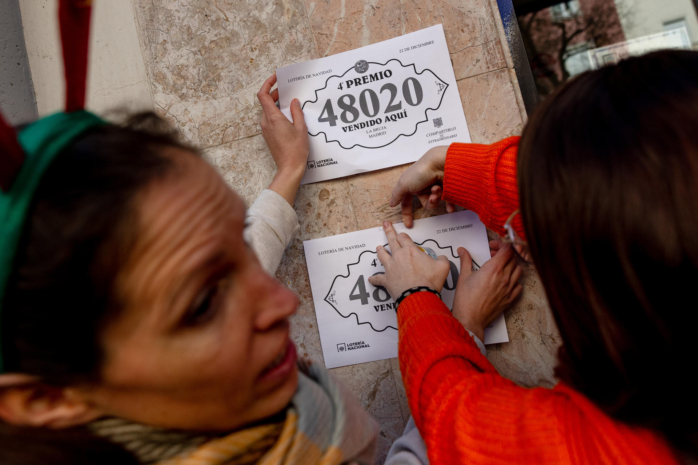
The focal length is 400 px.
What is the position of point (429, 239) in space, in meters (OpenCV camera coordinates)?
(0.18, 0.02, 0.86)

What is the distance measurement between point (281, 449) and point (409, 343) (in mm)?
299

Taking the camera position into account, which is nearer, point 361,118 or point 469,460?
point 469,460

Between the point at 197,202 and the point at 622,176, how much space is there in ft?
1.42

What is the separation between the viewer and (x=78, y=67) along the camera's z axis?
0.39 m

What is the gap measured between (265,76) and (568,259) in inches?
30.5

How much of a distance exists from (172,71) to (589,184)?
0.95 meters

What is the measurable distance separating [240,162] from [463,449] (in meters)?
0.75

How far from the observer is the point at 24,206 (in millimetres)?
333

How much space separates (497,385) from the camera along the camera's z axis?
1.89 feet

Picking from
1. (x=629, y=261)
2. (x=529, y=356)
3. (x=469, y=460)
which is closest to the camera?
(x=629, y=261)

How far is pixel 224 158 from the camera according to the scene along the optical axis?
0.96 m

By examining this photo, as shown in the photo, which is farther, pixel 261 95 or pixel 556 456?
pixel 261 95

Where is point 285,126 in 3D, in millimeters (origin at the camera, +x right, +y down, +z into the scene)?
(-140, -234, 871)

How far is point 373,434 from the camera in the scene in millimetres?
592

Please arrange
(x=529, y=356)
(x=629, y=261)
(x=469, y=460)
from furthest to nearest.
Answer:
(x=529, y=356)
(x=469, y=460)
(x=629, y=261)

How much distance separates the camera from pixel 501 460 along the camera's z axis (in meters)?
0.49

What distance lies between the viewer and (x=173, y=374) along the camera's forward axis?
377 mm

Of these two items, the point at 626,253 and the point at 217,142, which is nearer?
the point at 626,253

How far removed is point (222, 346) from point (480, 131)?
2.29ft

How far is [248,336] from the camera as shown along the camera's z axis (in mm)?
407

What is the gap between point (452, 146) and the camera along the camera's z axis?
780mm

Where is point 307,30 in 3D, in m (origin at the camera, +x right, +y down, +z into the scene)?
(-0.10, -0.47, 0.92)
